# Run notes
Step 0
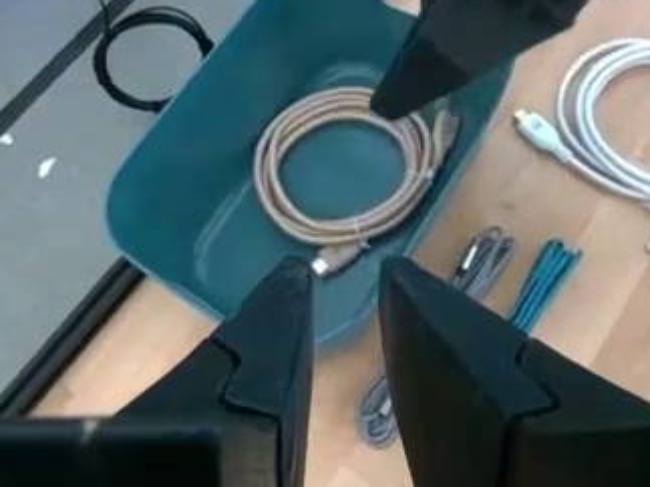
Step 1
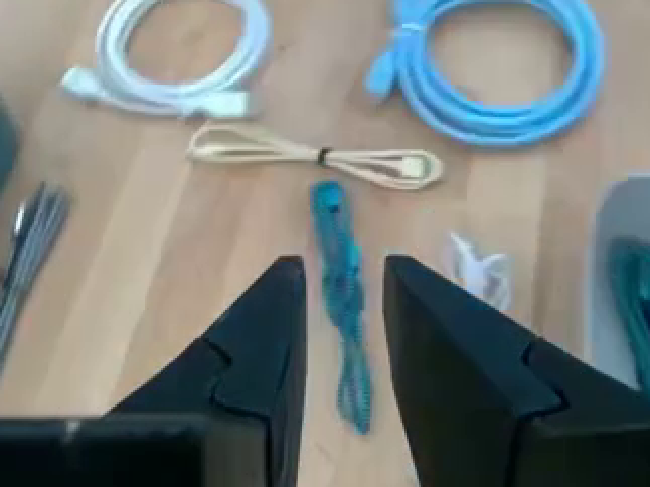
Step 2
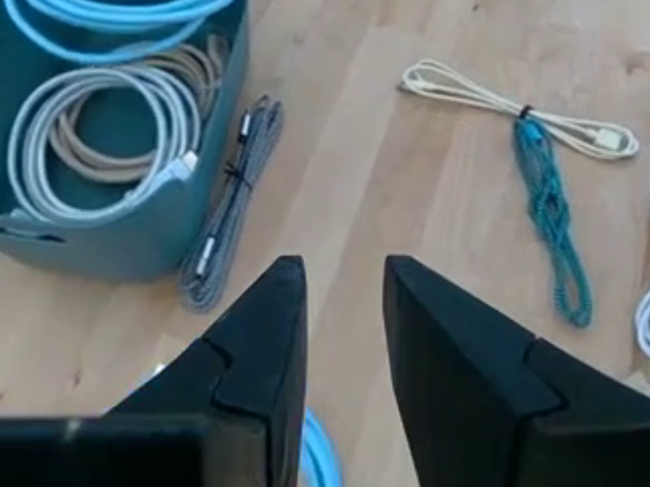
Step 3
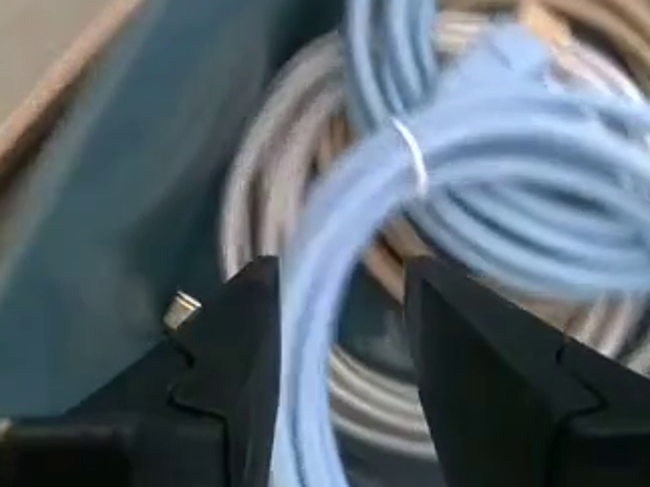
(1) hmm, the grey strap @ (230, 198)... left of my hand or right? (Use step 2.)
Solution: Left
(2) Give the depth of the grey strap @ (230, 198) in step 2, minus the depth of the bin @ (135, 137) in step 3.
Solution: 33.4 cm
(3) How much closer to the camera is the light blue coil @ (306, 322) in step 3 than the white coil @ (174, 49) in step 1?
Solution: 37.8 cm
